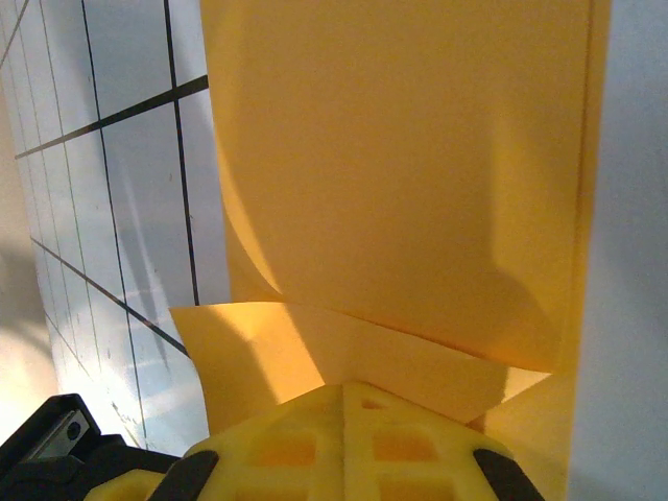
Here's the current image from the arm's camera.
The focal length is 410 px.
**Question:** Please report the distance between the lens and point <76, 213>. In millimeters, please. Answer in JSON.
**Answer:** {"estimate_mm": 293}

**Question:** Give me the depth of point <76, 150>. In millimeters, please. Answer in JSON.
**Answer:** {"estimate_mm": 262}

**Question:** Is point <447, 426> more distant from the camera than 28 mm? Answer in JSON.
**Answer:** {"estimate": true}

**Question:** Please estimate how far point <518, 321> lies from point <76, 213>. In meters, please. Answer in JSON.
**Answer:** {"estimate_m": 0.316}

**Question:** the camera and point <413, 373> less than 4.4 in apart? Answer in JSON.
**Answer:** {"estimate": true}

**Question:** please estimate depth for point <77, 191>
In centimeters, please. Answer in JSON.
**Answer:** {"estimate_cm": 27.8}

